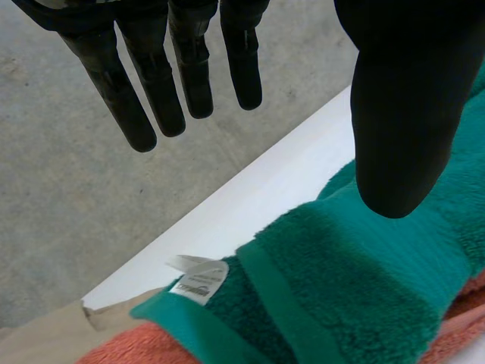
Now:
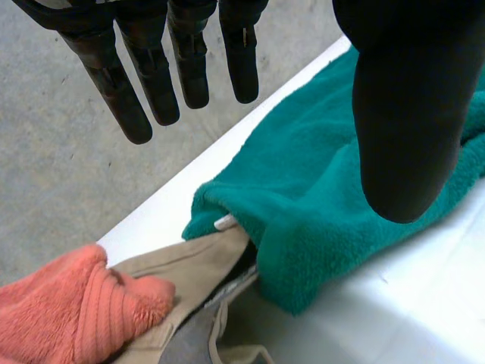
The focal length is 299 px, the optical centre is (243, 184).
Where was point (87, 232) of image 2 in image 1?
[117, 254]
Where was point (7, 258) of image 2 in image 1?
[46, 275]
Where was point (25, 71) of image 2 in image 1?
[73, 108]
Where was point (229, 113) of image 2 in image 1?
[256, 144]
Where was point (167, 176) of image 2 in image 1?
[193, 203]
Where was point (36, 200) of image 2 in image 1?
[75, 223]
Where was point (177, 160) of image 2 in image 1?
[203, 188]
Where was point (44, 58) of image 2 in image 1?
[90, 96]
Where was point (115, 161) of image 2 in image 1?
[146, 188]
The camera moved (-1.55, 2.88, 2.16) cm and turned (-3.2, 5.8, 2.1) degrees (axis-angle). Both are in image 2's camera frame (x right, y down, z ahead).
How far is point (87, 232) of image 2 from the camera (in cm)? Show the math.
Match in image 1: (117, 254)
Lens distortion: small
Corrected for the turn = (117, 254) rotated by (3.2, -5.8, -2.1) degrees = (84, 245)
Disparity in y = 245 − 232 = 13 px
Pixels from centre = 245 − 184 = 61 px
Depth = (focal length × move down − pixels from centre × move ahead) ÷ disparity = (299 × 2.88 − 61 × 2.16) ÷ 13 = (861.12 − 131.76) ÷ 13 = 729.36 ÷ 13 = 56.1 cm
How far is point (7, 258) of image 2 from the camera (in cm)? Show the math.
Match in image 1: (46, 275)
Lens distortion: small
Corrected for the turn = (46, 275) rotated by (3.2, -5.8, -2.1) degrees = (7, 271)
Disparity in y = 271 − 258 = 13 px
Pixels from centre = 271 − 184 = 87 px
Depth = (focal length × move down − pixels from centre × move ahead) ÷ disparity = (299 × 2.88 − 87 × 2.16) ÷ 13 = (861.12 − 187.92) ÷ 13 = 673.2 ÷ 13 = 51.8 cm
